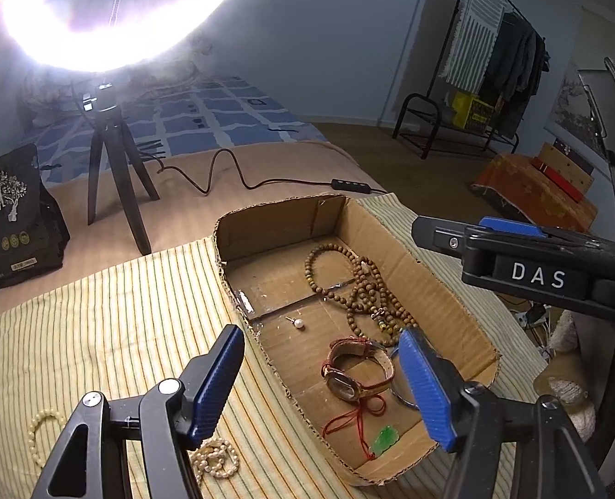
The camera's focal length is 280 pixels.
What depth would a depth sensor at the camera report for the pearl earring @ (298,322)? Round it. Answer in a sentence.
The distance from the camera to the pearl earring @ (298,322) is 26 centimetres.
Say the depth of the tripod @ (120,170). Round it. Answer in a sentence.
Judging by eye, the tripod @ (120,170) is 26 centimetres from the camera.
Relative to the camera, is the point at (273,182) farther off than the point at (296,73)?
Nope.
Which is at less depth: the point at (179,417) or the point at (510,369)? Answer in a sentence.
Between the point at (179,417) and the point at (510,369), the one closer to the camera is the point at (179,417).
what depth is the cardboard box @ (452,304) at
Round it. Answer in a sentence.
Along the camera's viewing axis, the cardboard box @ (452,304) is 24 centimetres out.
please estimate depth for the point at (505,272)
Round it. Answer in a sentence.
Judging by eye, the point at (505,272) is 8 centimetres from the camera.
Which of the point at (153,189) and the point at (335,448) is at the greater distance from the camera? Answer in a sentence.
When the point at (153,189) and the point at (335,448) are compared by camera distance, the farther is the point at (153,189).
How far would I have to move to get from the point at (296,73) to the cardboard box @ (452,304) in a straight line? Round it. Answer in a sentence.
The direct distance between the point at (296,73) and the cardboard box @ (452,304) works out to 168 centimetres.
